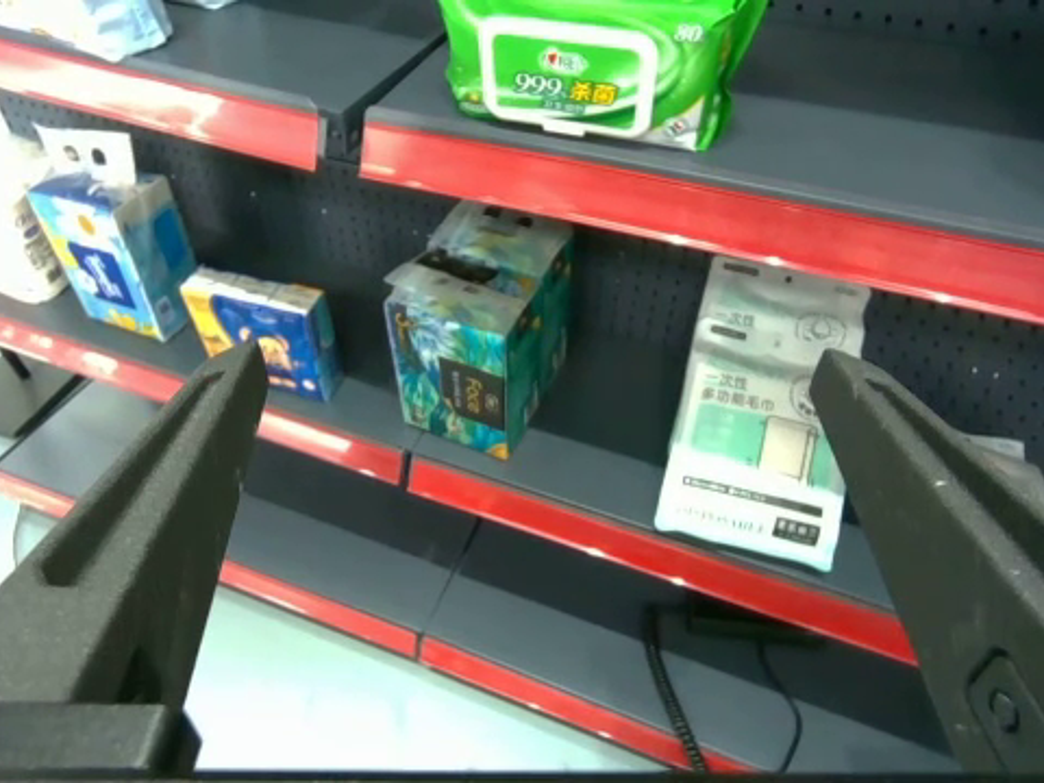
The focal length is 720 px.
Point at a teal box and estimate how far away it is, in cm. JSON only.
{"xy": [112, 227], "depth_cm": 75.9}
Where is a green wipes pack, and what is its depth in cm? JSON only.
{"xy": [575, 66], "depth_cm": 43.8}
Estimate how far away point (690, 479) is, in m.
0.694
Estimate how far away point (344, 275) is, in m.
0.932
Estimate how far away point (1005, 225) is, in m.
0.404
